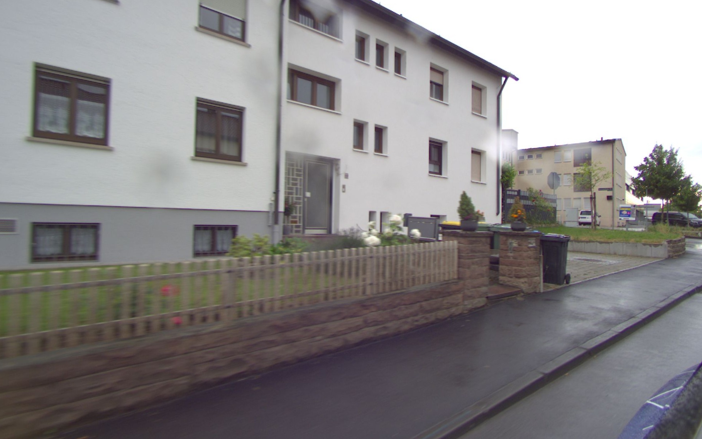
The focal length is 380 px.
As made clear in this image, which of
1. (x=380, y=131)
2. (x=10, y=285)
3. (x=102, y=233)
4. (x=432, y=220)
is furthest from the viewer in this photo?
(x=380, y=131)

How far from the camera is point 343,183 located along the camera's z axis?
1112cm

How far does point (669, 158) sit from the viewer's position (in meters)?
25.9

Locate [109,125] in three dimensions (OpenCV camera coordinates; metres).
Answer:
(-4.50, -1.69, 7.10)

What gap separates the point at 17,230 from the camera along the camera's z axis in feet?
20.7

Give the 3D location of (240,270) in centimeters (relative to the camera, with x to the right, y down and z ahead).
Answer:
(-173, 76, 601)

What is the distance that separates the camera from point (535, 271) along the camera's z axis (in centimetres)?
646

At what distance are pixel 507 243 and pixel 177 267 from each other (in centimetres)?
534

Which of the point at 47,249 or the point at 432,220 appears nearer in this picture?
the point at 47,249

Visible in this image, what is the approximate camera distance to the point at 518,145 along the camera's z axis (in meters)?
58.4

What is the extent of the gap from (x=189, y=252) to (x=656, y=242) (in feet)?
45.9

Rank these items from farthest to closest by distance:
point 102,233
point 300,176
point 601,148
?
point 601,148 > point 300,176 > point 102,233

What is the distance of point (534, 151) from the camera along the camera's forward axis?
5741 cm

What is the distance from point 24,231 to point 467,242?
23.3 ft

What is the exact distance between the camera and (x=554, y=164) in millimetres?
55488

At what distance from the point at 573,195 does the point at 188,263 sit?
5816 cm

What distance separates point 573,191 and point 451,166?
158ft

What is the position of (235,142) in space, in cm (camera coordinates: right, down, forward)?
(-271, -173, 895)

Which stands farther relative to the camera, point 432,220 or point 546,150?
point 546,150

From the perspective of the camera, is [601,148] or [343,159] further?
[601,148]

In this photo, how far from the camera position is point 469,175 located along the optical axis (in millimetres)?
15149

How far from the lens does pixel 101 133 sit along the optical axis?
7.17 metres

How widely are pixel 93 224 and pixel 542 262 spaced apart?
26.7 feet
